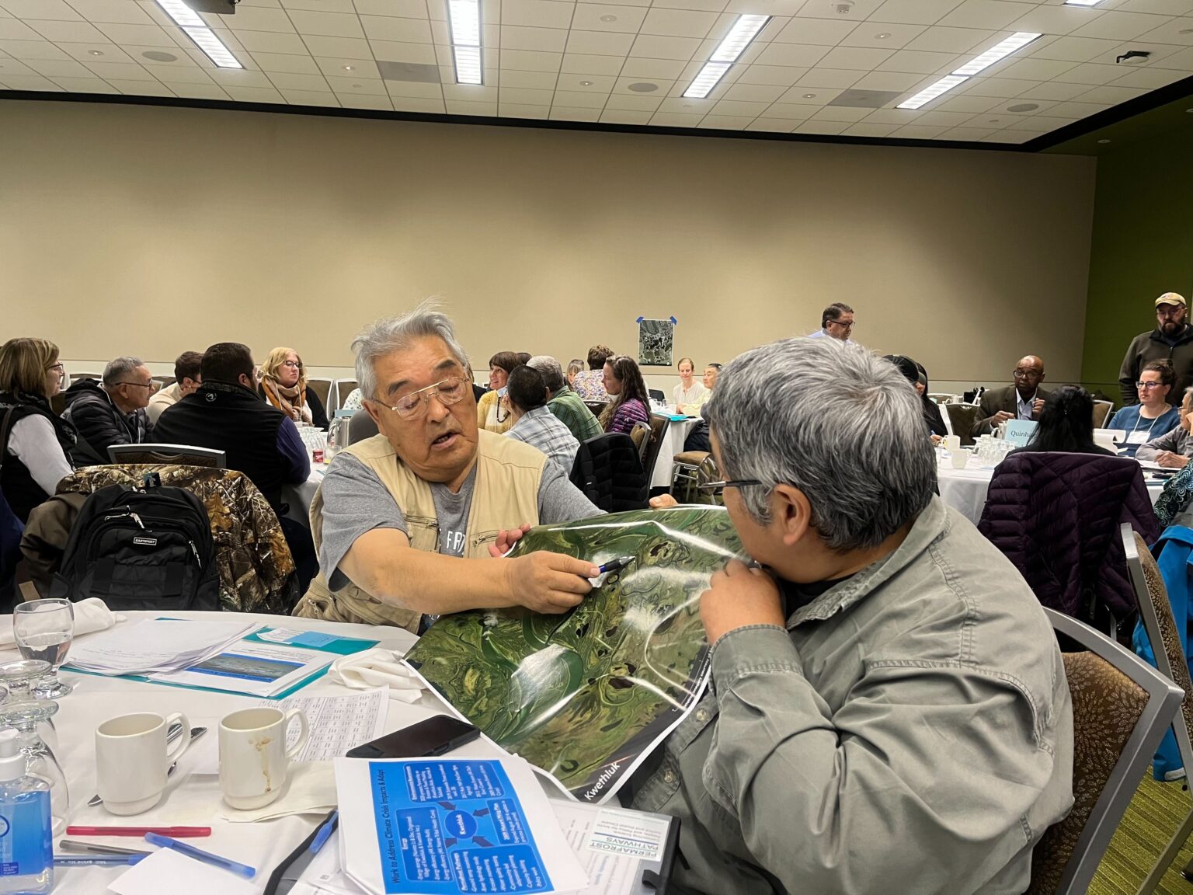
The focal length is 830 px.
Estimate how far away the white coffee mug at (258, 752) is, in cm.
94.4
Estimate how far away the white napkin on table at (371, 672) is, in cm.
131.2
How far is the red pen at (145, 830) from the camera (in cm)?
89.8
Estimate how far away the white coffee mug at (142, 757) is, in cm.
92.8
